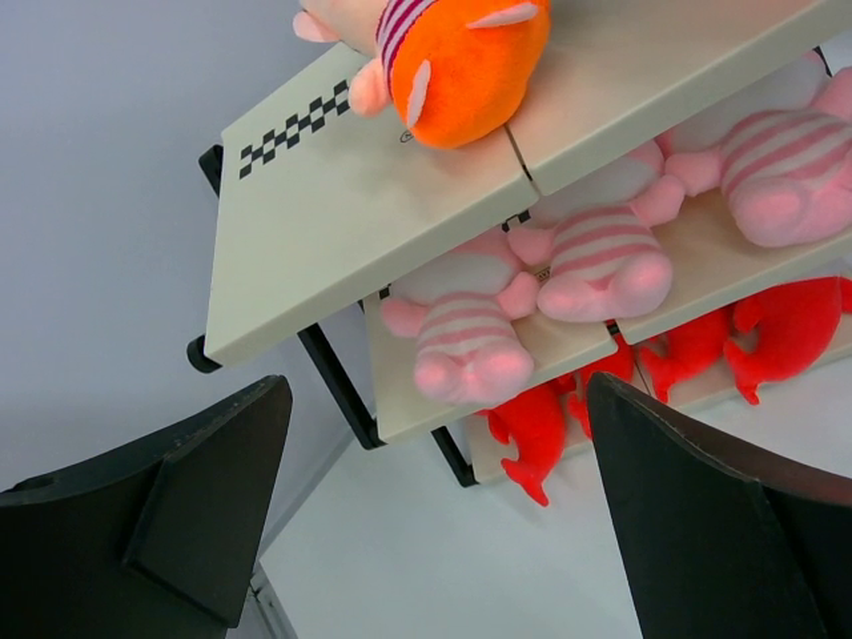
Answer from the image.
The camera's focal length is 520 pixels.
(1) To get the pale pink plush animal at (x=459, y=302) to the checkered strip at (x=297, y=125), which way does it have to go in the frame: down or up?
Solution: up
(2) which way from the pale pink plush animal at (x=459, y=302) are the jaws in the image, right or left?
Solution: left
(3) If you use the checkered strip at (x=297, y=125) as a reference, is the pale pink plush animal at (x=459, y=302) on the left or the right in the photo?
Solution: right
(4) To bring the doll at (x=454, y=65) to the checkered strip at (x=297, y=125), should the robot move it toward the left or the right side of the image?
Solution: left
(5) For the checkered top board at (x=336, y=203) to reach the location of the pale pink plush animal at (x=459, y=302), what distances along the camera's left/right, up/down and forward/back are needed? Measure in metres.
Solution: right: 0.084, down: 0.060 and forward: 0.095
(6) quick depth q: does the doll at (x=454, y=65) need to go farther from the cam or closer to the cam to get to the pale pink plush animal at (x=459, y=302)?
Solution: farther
